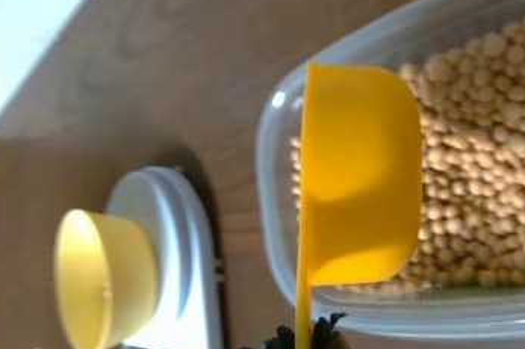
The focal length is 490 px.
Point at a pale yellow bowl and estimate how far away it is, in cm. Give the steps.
Location: (109, 242)
Endpoints: (106, 215), (106, 348)
Span in the image = 348 - 215 = 133 px
True span ≈ 10.1 cm
Distance = focal length * true span / span in the image = 490 * 10.1 / 133 = 37.2 cm
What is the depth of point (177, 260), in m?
0.377
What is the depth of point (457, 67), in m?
0.192
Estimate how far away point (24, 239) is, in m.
0.819
